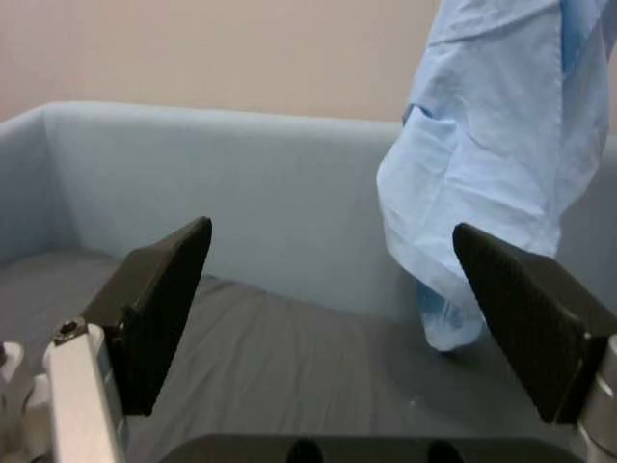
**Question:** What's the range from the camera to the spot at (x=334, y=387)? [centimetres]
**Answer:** 51.7

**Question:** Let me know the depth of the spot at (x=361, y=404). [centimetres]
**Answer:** 49.0

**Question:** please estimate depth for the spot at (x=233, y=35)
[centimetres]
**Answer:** 88.6

